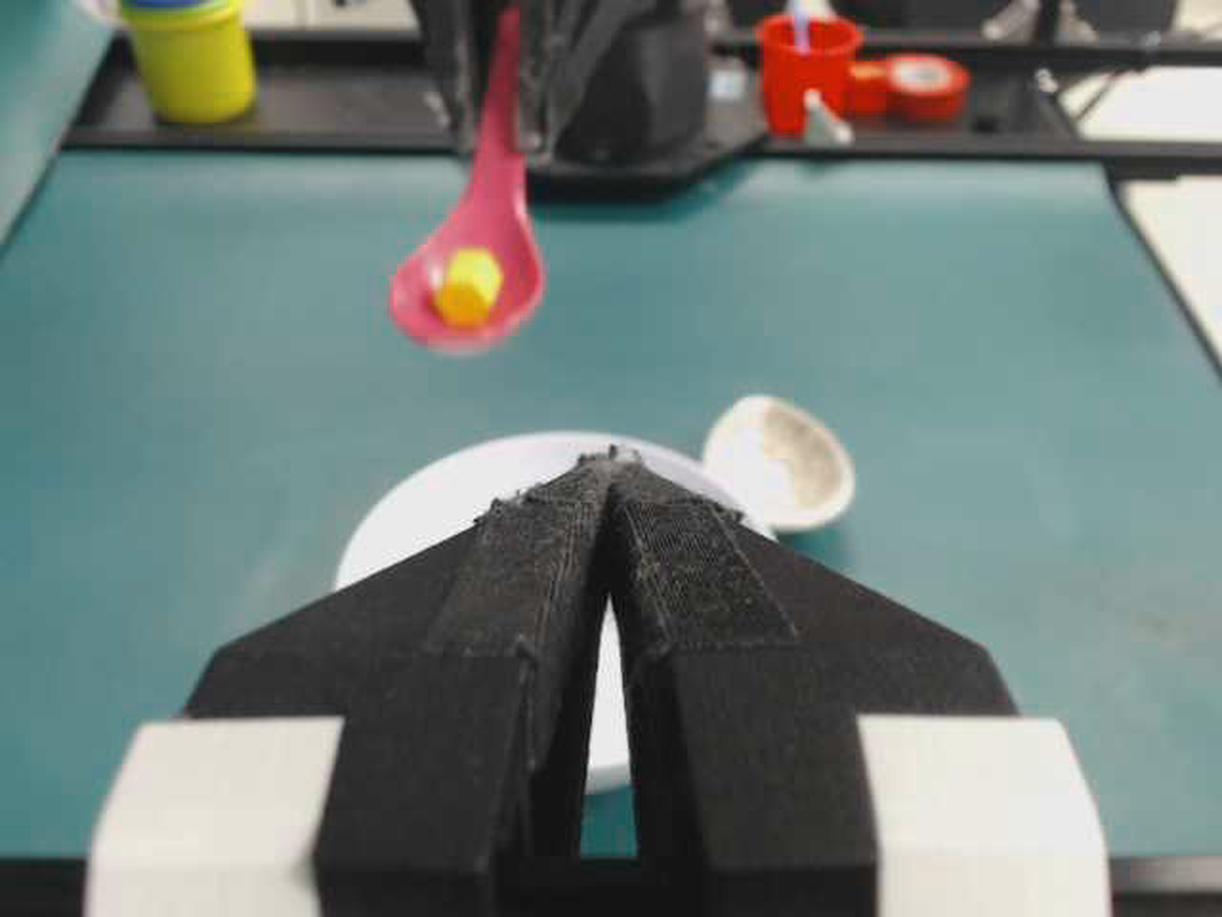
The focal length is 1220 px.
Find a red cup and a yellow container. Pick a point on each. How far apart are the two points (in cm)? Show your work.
Red cup: at (806, 65), depth: about 82.1 cm
Yellow container: at (188, 54), depth: about 79.9 cm
Gap across the image: about 41.2 cm
Depth gap = 82.1 - 79.9 = 2.2 cm
Distance = sqrt(gap across the image^2 + depth gap^2) = sqrt(41.2^2 + 2.2^2) = 41.3 cm
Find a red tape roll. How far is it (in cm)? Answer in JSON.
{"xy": [927, 86], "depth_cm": 86.6}
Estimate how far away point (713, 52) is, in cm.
88.0
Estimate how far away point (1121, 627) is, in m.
0.49
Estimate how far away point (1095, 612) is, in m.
0.50
